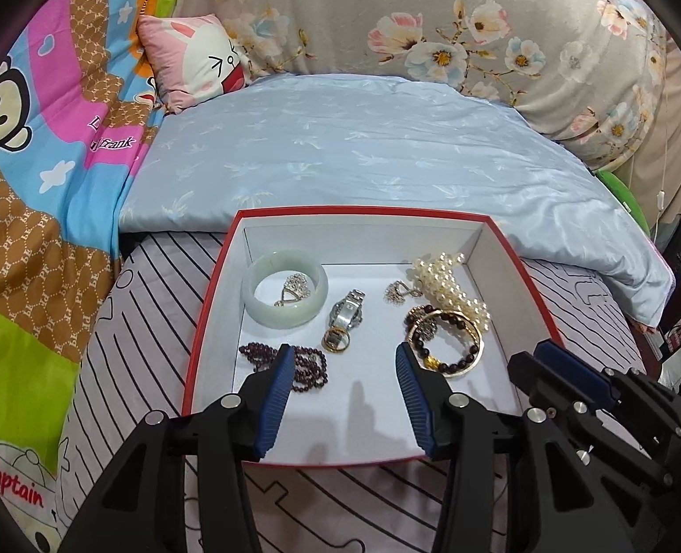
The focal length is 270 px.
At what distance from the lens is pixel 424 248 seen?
0.815 ft

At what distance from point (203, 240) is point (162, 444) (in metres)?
0.252

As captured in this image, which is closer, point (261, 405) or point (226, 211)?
point (261, 405)

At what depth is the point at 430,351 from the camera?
202 mm

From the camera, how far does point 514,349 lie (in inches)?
7.34

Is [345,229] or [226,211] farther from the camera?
[226,211]

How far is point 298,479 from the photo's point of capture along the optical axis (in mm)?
134

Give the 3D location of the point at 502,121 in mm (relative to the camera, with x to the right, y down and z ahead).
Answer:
(539, -521, 678)

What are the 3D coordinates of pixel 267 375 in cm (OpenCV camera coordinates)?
(-2.8, 3.7, 9.6)

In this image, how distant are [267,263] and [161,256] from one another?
5.24 inches

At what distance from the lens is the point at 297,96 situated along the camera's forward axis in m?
0.577

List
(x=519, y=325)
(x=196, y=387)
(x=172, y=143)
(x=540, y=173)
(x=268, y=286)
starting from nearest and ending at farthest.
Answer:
(x=196, y=387), (x=519, y=325), (x=268, y=286), (x=172, y=143), (x=540, y=173)

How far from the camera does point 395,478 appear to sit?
0.448 feet

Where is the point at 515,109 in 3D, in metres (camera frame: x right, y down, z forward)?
(0.674, -0.650, 0.738)

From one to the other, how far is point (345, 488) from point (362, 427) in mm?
45

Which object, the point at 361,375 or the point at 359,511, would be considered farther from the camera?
the point at 361,375

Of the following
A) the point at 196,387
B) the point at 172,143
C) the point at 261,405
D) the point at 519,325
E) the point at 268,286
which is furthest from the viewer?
the point at 172,143

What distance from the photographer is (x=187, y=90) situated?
1.674ft

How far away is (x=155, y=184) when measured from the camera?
282 millimetres

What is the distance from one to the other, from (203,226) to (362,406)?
0.230m

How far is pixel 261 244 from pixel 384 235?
0.109 meters

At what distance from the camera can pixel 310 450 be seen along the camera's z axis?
149 millimetres

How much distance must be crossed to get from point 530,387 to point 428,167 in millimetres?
325
